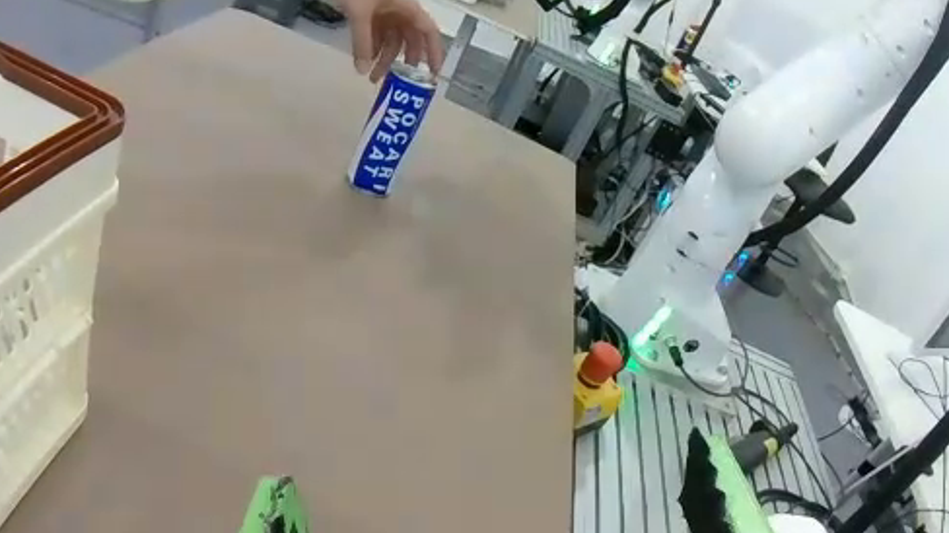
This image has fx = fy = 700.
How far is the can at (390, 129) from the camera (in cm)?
73.7
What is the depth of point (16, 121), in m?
0.286
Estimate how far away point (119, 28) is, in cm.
104.1
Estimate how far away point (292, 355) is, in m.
0.504
